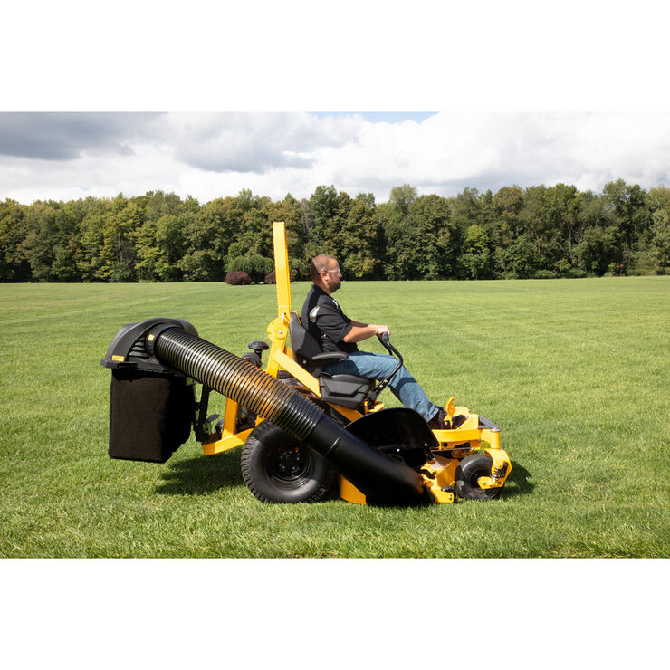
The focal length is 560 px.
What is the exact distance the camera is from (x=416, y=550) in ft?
11.1

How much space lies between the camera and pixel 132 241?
47.4 m

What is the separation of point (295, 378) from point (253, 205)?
41.8 meters

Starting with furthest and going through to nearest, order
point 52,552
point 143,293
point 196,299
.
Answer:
point 143,293
point 196,299
point 52,552

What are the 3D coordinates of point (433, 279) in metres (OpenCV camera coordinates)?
(10.42, -5.91, 59.12)

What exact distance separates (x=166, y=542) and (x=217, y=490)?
0.91 m

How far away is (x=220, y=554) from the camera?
134 inches

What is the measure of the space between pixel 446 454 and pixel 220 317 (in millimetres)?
15370

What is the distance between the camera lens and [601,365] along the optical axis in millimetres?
9547

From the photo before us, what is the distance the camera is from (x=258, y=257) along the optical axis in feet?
137

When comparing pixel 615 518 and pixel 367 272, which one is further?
pixel 367 272

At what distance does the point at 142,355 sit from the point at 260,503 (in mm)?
1349

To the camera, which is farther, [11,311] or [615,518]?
[11,311]

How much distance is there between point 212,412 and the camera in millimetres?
7152

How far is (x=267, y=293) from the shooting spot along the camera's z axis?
1211 inches

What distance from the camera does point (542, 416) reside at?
21.5 ft

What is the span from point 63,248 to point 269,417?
4660 centimetres

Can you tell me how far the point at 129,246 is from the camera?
1863 inches

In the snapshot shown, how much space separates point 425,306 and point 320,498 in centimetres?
1902

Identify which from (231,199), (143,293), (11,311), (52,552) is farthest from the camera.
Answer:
(231,199)

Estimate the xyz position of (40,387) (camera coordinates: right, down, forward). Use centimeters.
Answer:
(-435, 77, 823)

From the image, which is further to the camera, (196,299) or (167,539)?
(196,299)

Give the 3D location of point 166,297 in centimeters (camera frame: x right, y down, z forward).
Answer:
(-910, -203, 3005)
